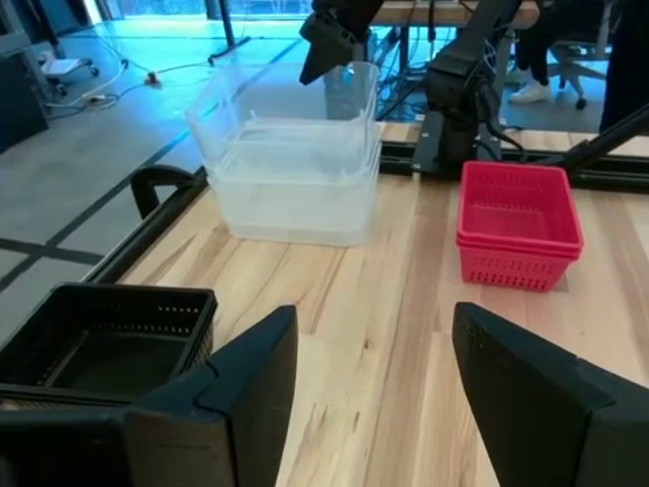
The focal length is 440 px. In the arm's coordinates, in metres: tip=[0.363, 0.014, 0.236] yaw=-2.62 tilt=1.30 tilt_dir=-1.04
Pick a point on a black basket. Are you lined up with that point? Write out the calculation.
Black basket: at (108, 338)
Spot straight below the gripper: below the picture
Gap right in the picture ≈ -0.236 m
Gap up in the picture ≈ 0.212 m
Picture right, in the arm's axes = (cos(yaw), sin(yaw)) = (cos(-2.62), sin(-2.62)) = (-0.867, -0.498)
Picture up, in the arm's axes = (-sin(yaw), cos(yaw)) = (0.498, -0.867)
Move = gap right · picture right + gap up · picture up = -0.236 · (-0.867, -0.498) + 0.212 · (0.498, -0.867) = (0.310, -0.066) m
New position = tip + move = (0.363, 0.014) + (0.310, -0.066) = (0.673, -0.052) m
Length of the move = √(0.310² + (-0.066)²) = 0.317 m
Lined up (within 0.02 m)? 0.317 ≥ 0.02, so no
